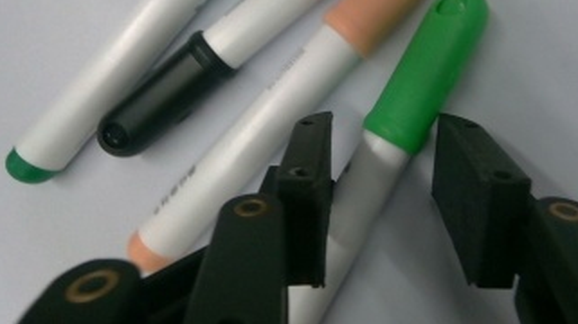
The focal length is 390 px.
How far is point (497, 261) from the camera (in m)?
0.071
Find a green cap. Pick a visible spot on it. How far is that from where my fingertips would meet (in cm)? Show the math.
Where the fingertips would meet: pixel (376, 137), depth ≈ 11.2 cm
Green cap: pixel (400, 119), depth ≈ 10.3 cm
Forward = object depth − fingertip depth = 10.3 − 11.2 = -0.9 cm
Right of the fingertips ≈ 0.6 cm
Down from the fingertips ≈ -0.5 cm
Distance = √(forward² + right² + down²) = √((-0.9)² + 0.6² + (-0.5)²) = 1.2 cm
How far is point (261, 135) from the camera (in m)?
0.110
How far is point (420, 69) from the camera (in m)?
0.104
